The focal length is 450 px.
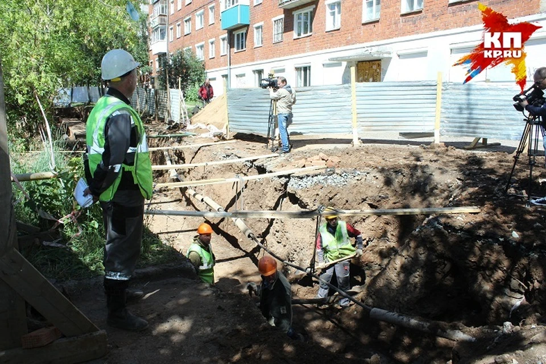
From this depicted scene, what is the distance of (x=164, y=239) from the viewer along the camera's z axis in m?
7.92

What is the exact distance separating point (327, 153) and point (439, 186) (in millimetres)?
2712

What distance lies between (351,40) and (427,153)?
13607 millimetres

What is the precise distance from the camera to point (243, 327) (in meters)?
3.43

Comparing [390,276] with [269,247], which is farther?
[269,247]

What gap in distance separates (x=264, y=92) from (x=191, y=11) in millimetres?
31995

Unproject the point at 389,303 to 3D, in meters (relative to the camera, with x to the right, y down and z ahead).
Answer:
(1.39, 1.45, 5.37)

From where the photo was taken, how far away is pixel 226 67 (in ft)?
110

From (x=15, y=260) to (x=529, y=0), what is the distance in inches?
618

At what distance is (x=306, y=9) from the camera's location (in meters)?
24.3

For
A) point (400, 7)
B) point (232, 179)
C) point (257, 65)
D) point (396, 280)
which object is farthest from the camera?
point (257, 65)

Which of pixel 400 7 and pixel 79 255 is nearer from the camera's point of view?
pixel 79 255

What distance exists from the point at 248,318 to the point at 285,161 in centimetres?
567

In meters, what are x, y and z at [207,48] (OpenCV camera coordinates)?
(-5.33, -10.92, 36.97)

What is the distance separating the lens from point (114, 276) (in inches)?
129

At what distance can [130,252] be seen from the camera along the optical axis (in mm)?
3309

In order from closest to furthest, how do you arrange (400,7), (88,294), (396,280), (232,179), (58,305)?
1. (58,305)
2. (88,294)
3. (396,280)
4. (232,179)
5. (400,7)

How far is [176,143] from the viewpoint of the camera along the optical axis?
45.4 feet

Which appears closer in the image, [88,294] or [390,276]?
[88,294]

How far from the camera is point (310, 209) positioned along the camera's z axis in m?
7.51

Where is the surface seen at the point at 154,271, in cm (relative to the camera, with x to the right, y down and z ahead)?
(-117, 88, 445)

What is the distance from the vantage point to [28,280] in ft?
8.45

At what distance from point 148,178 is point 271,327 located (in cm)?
148
